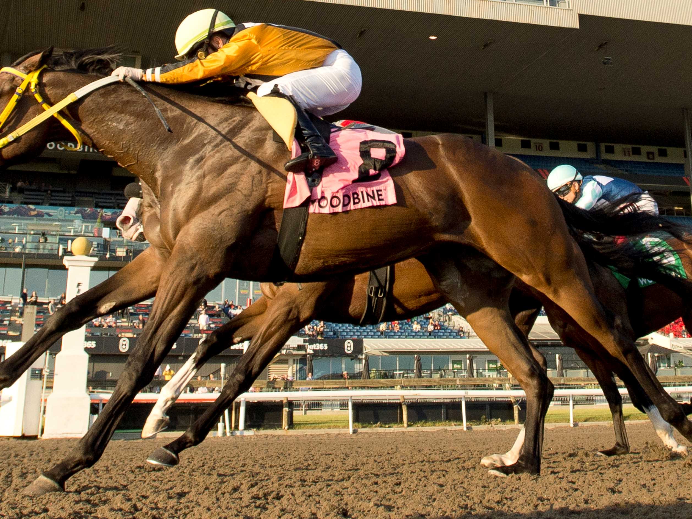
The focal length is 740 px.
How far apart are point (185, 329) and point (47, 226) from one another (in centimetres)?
835

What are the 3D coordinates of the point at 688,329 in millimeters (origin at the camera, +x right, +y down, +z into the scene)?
(3065, 628, 6700)

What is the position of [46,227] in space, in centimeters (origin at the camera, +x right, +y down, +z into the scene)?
(-1100, -117, 2722)

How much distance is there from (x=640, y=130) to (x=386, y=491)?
38.4 metres

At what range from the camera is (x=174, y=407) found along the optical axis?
10.3 meters

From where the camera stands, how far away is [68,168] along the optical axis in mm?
34470

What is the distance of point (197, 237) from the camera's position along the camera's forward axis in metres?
3.43

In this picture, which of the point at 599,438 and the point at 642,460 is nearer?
the point at 642,460

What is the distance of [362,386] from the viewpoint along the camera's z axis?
14.0m

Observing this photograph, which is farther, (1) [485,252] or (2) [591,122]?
(2) [591,122]

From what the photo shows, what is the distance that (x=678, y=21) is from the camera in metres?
26.5

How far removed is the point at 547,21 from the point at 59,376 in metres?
22.0

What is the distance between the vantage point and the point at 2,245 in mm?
26475

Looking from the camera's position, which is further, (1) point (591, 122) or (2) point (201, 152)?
(1) point (591, 122)

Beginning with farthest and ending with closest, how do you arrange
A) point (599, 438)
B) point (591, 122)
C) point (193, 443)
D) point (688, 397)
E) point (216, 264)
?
point (591, 122)
point (688, 397)
point (599, 438)
point (193, 443)
point (216, 264)

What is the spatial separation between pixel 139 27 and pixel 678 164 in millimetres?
30277

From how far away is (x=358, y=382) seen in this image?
13.3 metres

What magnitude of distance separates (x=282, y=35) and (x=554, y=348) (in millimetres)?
20215

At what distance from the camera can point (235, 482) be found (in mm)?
4253

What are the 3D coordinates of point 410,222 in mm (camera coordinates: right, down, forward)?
(326, -187, 3766)

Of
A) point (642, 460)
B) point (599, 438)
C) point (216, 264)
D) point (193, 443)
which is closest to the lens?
point (216, 264)

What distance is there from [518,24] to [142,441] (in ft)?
70.8

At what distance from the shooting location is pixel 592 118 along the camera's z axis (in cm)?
3623
